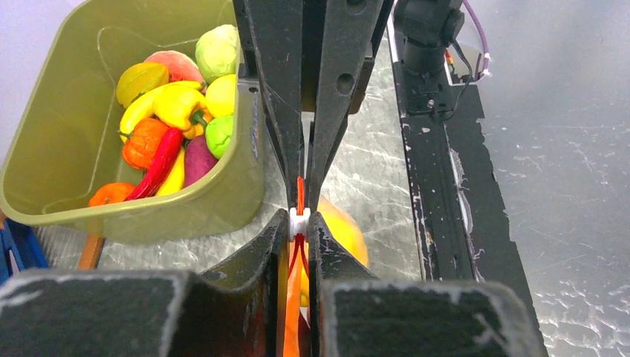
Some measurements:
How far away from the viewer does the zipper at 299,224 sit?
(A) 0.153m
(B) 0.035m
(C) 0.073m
A
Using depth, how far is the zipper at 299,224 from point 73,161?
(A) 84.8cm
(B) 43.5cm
B
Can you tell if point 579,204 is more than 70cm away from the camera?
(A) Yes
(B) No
B
